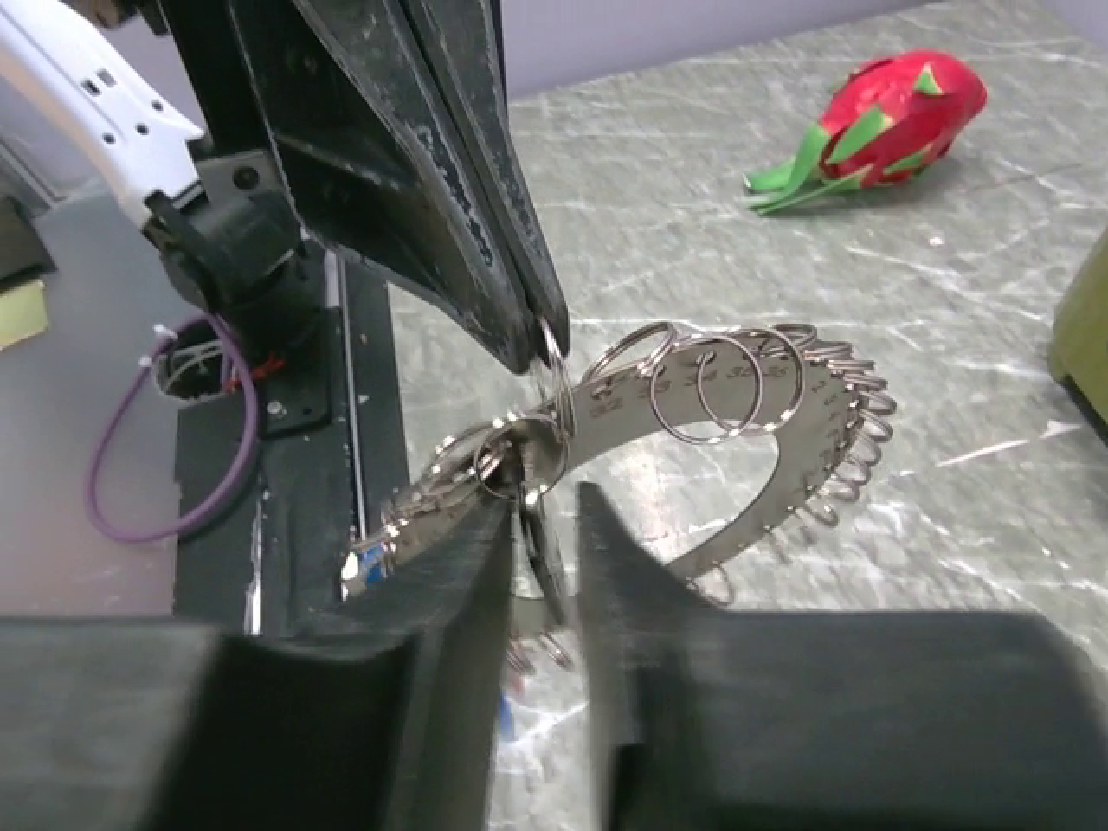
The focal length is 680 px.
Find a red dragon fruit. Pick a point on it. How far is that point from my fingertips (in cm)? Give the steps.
Where the fingertips would meet: at (542, 496), depth ≈ 14.9 cm
Red dragon fruit: at (902, 108), depth ≈ 50.0 cm
Ahead = object depth − fingertip depth = 50.0 − 14.9 = 35.1 cm
Right of the fingertips ≈ 25.5 cm
Down from the fingertips ≈ -24.4 cm
Distance = √(ahead² + right² + down²) = √(35.1² + 25.5² + (-24.4)²) = 49.8 cm
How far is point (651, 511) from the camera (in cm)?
43.0
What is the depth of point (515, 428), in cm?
14.3
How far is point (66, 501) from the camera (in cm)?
47.6
